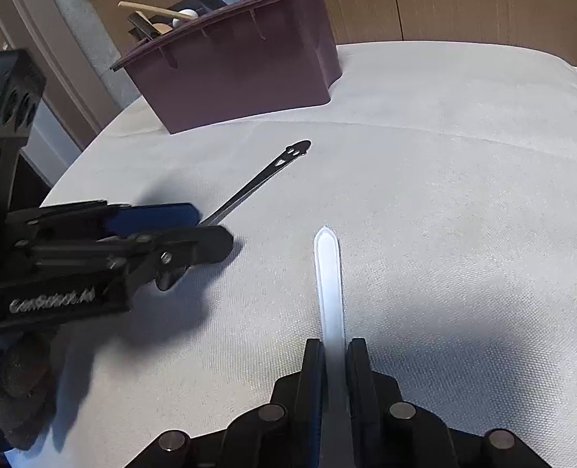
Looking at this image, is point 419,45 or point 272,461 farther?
point 419,45

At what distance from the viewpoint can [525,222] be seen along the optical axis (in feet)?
0.410

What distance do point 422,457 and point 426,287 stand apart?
0.082 meters

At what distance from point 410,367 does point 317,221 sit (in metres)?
0.088

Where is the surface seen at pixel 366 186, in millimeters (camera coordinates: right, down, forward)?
(42, -26, 173)

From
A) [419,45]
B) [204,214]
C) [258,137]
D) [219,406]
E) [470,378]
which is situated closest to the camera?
[470,378]

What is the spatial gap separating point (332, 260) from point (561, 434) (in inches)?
4.79

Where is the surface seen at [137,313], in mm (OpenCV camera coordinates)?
(-91, 45, 176)

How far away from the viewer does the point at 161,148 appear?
306 mm

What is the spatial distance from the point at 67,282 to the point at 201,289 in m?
0.086

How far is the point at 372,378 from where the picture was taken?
0.292ft

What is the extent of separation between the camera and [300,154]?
0.212m

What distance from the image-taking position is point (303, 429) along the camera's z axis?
70 millimetres

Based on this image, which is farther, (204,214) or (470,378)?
(204,214)

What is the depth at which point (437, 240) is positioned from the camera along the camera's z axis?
0.137 m

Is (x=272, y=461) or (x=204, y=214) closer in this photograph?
(x=272, y=461)

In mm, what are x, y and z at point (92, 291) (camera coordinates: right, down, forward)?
(-67, 17, 95)

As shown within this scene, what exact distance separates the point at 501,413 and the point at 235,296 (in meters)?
0.129

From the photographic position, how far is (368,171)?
0.180 m

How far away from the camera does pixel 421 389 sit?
0.332ft

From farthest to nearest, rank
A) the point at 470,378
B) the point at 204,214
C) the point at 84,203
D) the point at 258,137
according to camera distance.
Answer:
the point at 258,137
the point at 204,214
the point at 84,203
the point at 470,378

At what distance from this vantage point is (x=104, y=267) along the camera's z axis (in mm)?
95

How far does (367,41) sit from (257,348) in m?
0.351
